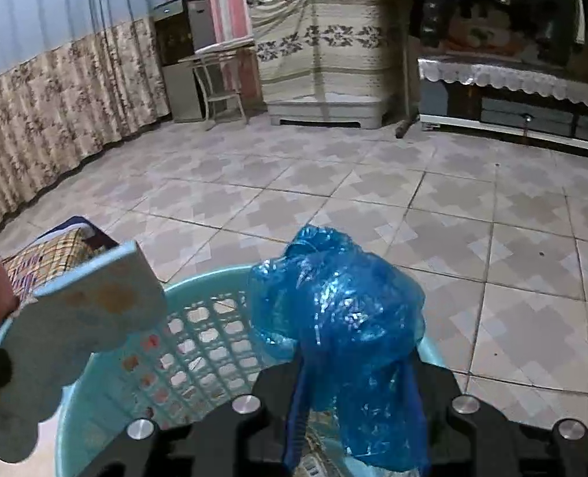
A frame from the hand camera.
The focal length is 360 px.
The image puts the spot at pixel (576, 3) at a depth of 90 cm.
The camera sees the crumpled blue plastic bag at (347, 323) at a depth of 10 cm.
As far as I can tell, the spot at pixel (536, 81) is 133 cm from the camera.
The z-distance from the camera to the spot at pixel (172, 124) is 278 cm.
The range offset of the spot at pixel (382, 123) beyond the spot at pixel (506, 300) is 116 cm.
